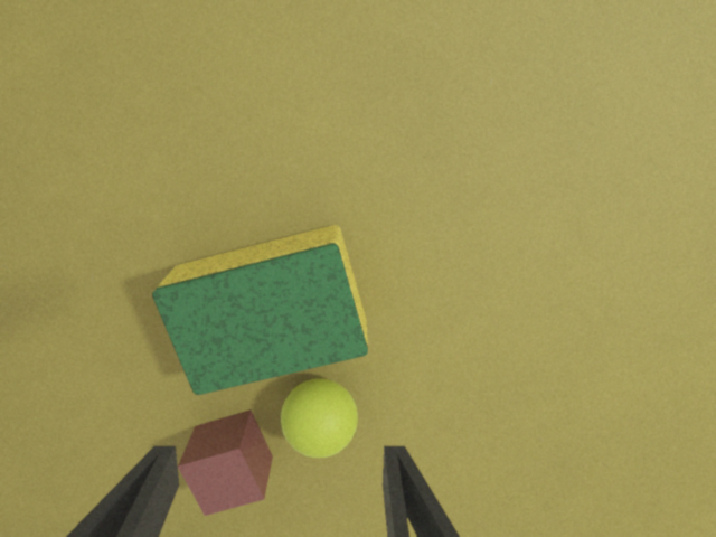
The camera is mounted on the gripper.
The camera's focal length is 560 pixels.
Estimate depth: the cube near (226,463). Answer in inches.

11.2

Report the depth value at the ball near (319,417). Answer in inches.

10.7

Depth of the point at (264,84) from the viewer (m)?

0.253

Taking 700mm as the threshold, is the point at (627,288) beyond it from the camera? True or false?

False

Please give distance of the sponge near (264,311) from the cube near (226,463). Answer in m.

0.089

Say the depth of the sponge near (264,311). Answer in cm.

25.2

